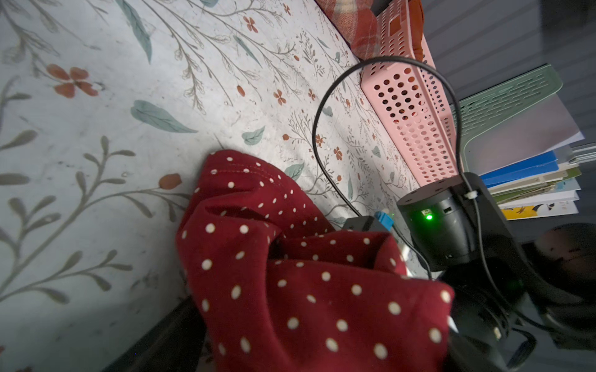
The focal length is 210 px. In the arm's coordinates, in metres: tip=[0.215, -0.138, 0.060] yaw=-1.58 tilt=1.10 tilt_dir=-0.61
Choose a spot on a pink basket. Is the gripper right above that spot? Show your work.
Pink basket: pixel (413, 110)
Spot straight below the gripper: (240, 295)
Offset right in the image ≈ 0.256 m
Offset up in the image ≈ 0.240 m
Image right, in the arm's axes = (cos(yaw), sin(yaw)) = (cos(-1.58), sin(-1.58)) = (-0.009, -1.000)
Image up, in the arm's axes = (-sin(yaw), cos(yaw)) = (1.000, -0.009)
Move = offset right × image right + offset up × image up = 0.256 × (-0.009, -1.000) + 0.240 × (1.000, -0.009) = (0.238, -0.258) m
New position = tip + move = (0.215, -0.138) + (0.238, -0.258) = (0.453, -0.396) m
Distance to move = √(0.238² + (-0.258)²) = 0.351 m
Lined up (within 0.02 m)? 0.351 ≥ 0.02, so no
